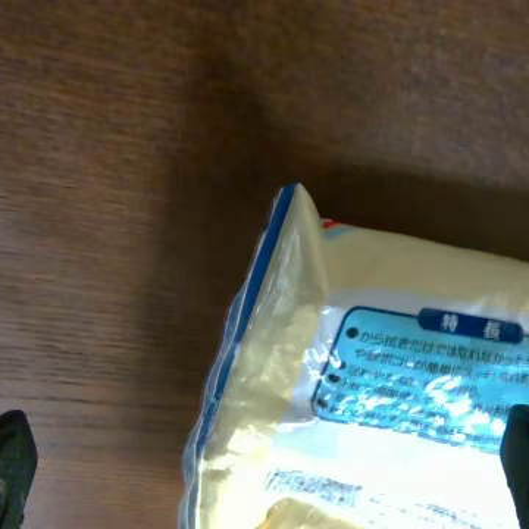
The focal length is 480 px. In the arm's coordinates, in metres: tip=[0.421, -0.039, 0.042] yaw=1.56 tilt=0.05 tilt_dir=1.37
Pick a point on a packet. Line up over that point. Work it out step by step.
Packet: at (398, 332)
Spot straight below the gripper: (264, 370)
Gap right in the picture ≈ 0.030 m
Gap up in the picture ≈ 0.010 m
Picture right, in the arm's axes = (cos(yaw), sin(yaw)) = (cos(1.56), sin(1.56)) = (0.011, 1.000)
Picture up, in the arm's axes = (-sin(yaw), cos(yaw)) = (-1.000, 0.011)
Move = gap right · picture right + gap up · picture up = 0.030 · (0.011, 1.000) + 0.010 · (-1.000, 0.011) = (-0.010, 0.030) m
New position = tip + move = (0.421, -0.039) + (-0.010, 0.030) = (0.411, -0.009) m
Distance to move = √((-0.010)² + 0.030²) = 0.032 m
Lined up before moving (within 0.02 m)? 0.032 ≥ 0.02, so no
